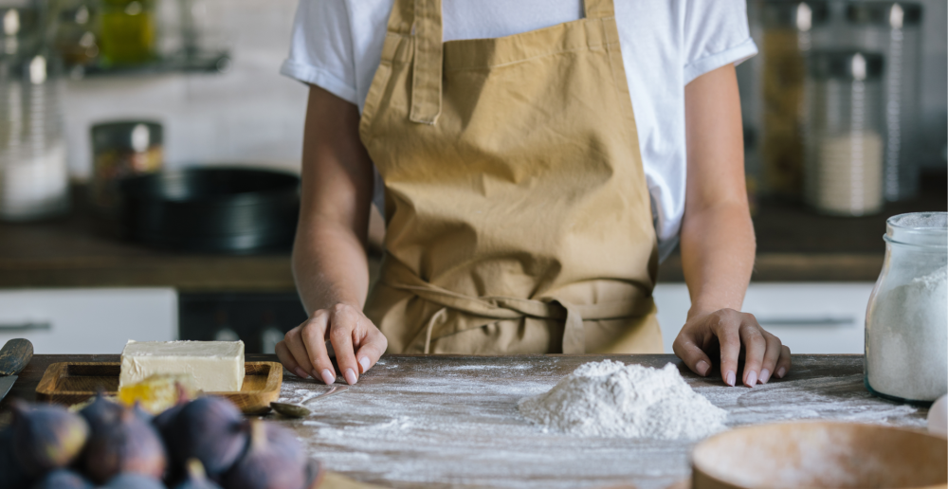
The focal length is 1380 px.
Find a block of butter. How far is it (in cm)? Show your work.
Location: (186, 362)
Edge pixels: (121, 359), (243, 366)
Size in pixels = √((243 - 121)² + (366 - 359)²) = 122 px
Real size ≈ 10.7 cm
Depth = focal length · real size / size in pixels = 1380 · 10.7 / 122 = 121.0 cm
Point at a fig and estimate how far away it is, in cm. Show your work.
Location: (205, 435)
Edge pixels: (168, 450), (243, 420)
Size in pixels = √((243 - 168)² + (450 - 420)²) = 81 px
Real size ≈ 5.5 cm
Depth = focal length · real size / size in pixels = 1380 · 5.5 / 81 = 93.7 cm
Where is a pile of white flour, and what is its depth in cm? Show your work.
Location: (625, 404)
Edge pixels: (520, 400), (725, 411)
Size in pixels = √((725 - 520)² + (411 - 400)²) = 205 px
Real size ≈ 17.3 cm
Depth = focal length · real size / size in pixels = 1380 · 17.3 / 205 = 116.5 cm
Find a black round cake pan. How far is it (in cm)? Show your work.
Location: (212, 210)
Edge pixels: (123, 208), (298, 210)
Size in pixels = √((298 - 123)² + (210 - 208)²) = 175 px
Real size ≈ 26.7 cm
Depth = focal length · real size / size in pixels = 1380 · 26.7 / 175 = 210.5 cm
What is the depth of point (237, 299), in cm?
207.4
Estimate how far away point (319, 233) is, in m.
1.561
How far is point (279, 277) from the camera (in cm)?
205.9
